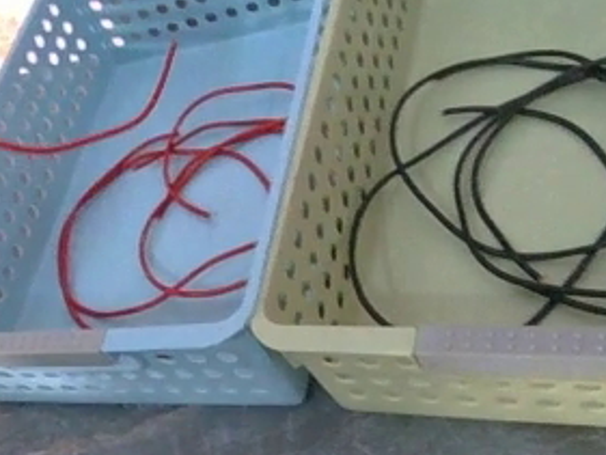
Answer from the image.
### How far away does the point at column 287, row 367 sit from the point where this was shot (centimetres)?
35.9 cm.

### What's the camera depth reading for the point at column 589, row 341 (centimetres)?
26.6 cm.

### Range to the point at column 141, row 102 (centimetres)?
56.2 cm.

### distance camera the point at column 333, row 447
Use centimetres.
36.6 cm.

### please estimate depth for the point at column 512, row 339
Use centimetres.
27.4 cm.

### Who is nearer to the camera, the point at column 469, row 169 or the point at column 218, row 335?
The point at column 218, row 335.

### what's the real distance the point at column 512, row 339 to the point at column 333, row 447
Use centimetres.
12.1 cm.

